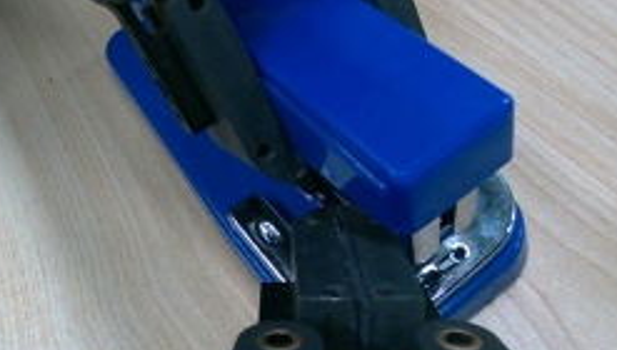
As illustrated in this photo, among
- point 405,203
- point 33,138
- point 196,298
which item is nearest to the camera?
point 405,203

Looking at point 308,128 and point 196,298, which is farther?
point 196,298

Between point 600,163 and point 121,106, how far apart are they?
0.454 ft

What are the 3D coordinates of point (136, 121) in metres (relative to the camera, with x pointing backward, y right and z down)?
(-0.168, -0.054, -0.016)

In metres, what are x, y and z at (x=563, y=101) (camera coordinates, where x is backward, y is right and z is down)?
(-0.151, 0.069, -0.020)

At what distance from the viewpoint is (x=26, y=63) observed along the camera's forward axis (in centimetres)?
19.2

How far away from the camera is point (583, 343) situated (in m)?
0.11

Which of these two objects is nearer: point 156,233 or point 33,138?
point 156,233

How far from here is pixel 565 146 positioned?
5.61 inches

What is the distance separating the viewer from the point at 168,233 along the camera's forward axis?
0.14 meters

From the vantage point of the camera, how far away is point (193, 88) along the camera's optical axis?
9.5 cm

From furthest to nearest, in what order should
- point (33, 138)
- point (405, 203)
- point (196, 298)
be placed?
point (33, 138) > point (196, 298) > point (405, 203)

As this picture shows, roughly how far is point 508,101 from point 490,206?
0.04m

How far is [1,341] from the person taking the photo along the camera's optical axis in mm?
132

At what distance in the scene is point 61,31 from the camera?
19.9 centimetres

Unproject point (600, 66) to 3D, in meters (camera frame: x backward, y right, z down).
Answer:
(-0.155, 0.081, -0.030)

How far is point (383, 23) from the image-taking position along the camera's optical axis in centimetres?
9.3

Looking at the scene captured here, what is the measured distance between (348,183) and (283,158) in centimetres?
1.9

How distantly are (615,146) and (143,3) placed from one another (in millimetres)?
118

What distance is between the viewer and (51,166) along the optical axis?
16.3cm

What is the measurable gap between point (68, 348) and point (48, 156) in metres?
0.07

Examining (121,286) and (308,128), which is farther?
(121,286)

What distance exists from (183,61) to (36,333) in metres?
0.09
